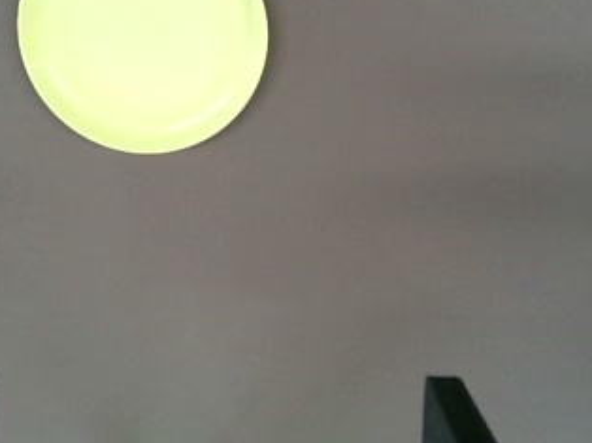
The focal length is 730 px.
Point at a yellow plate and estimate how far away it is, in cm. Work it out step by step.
Pixel: (140, 12)
Opposite edges: (17, 30), (266, 30)
Size in the image = 266 − 17 = 249 px
True size ≈ 18.4 cm
Distance = focal length × true size ÷ size in the image = 730 × 18.4 ÷ 249 = 53.9 cm
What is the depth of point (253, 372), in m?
0.644
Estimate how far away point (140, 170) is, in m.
0.587
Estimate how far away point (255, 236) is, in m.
0.605
